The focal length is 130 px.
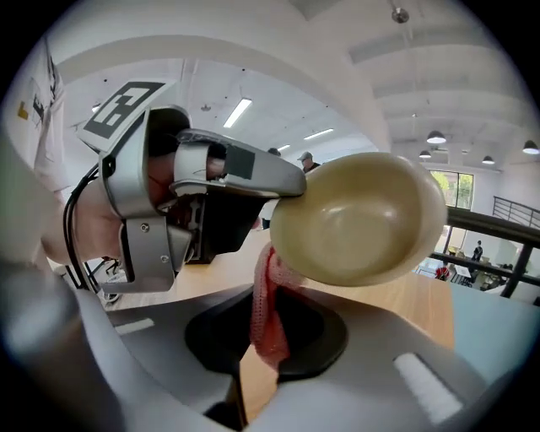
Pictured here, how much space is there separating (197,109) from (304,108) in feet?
10.898

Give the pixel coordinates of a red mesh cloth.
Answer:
(267, 316)

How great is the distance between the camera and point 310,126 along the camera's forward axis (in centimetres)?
456.1

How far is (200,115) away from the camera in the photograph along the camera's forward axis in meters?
3.027

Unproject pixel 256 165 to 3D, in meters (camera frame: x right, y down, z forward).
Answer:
(-0.010, -0.044, 0.099)

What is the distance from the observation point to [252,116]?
369.6cm

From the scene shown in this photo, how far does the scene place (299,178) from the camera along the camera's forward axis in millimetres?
115

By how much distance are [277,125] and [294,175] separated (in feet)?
19.128

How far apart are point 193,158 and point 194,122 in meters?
5.186

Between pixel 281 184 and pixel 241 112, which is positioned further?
pixel 241 112

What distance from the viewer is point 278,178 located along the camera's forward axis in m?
0.106

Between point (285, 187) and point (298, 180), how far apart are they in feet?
0.053

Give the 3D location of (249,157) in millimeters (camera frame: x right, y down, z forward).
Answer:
(-16, -50, 97)

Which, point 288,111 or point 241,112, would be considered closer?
point 241,112

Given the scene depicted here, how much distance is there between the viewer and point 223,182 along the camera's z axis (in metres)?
0.094

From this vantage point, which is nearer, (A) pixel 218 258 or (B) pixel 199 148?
(B) pixel 199 148

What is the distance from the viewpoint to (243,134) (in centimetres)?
497.1

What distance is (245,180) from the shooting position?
0.319 feet
